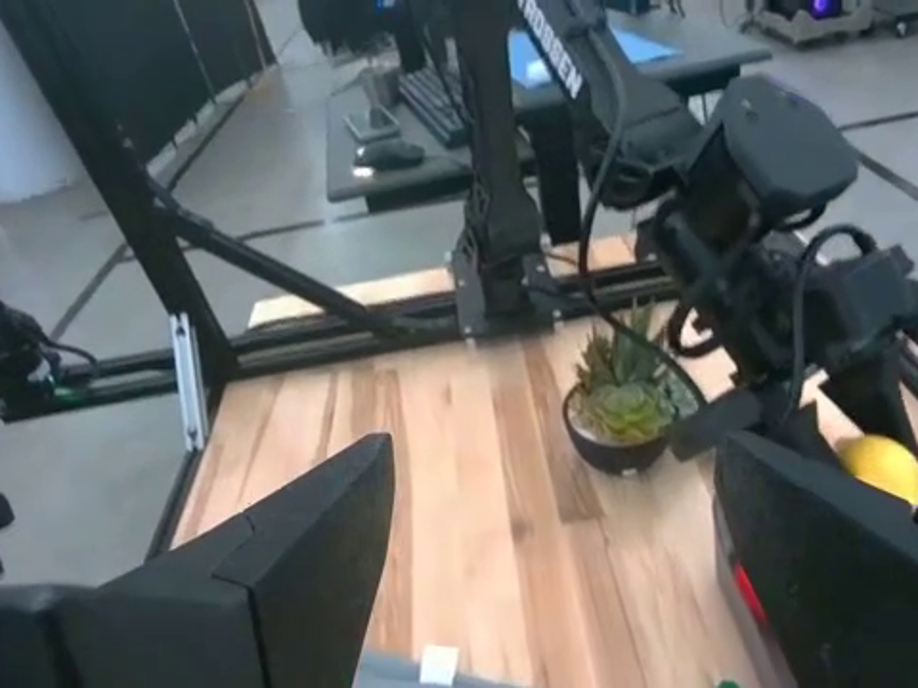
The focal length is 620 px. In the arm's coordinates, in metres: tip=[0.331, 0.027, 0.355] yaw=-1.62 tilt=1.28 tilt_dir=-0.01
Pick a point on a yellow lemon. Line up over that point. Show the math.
Yellow lemon: at (880, 461)
Where the gripper would land: below the image
Error right in the image ≈ 0.183 m
Error up in the image ≈ 0.163 m
Image right, in the arm's axes = (cos(yaw), sin(yaw)) = (cos(-1.62), sin(-1.62)) = (-0.049, -0.999)
Image up, in the arm's axes = (-sin(yaw), cos(yaw)) = (0.999, -0.049)
Move = error right × image right + error up × image up = 0.183 × (-0.049, -0.999) + 0.163 × (0.999, -0.049) = (0.154, -0.191) m
Goal = tip + move = (0.331, 0.027) + (0.154, -0.191) = (0.485, -0.164) m
Distance to move = √(0.154² + (-0.191)²) = 0.245 m
Lined up before the move (within 0.02 m)? 0.245 ≥ 0.02, so no
